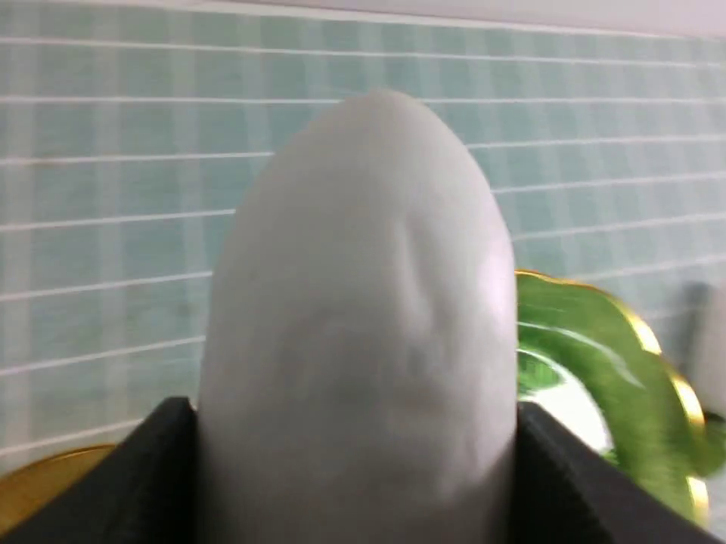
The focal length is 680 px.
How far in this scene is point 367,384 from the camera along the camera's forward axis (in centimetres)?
9.4

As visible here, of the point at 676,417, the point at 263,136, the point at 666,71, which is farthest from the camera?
the point at 666,71

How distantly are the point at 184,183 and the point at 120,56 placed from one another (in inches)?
3.50

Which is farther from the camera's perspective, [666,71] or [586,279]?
[666,71]

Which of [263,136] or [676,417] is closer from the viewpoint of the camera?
[263,136]

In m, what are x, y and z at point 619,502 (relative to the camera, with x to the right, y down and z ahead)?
(0.031, 0.028, 0.083)

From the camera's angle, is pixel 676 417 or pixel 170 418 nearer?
pixel 170 418

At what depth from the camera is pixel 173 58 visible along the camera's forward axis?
16.88 inches

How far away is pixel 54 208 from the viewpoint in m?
0.375

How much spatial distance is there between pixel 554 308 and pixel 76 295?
0.950 feet

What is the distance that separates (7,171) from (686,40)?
0.569 metres

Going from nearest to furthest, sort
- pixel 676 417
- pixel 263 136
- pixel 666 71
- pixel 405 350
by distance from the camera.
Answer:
pixel 405 350 < pixel 263 136 < pixel 676 417 < pixel 666 71

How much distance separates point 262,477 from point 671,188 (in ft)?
1.797

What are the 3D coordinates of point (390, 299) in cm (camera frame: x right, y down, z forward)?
(0.4, 0.4, 9.6)

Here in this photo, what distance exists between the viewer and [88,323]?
363mm

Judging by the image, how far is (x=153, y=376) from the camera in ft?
1.205

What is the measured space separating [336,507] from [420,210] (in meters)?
0.044

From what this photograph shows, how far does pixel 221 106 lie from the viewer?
1.418ft

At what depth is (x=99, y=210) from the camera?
38.4 centimetres

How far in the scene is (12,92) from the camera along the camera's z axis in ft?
1.261

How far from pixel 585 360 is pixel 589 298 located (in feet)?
0.169

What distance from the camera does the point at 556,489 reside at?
90 millimetres

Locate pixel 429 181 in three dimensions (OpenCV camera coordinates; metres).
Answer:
(0.010, -0.014, 0.104)
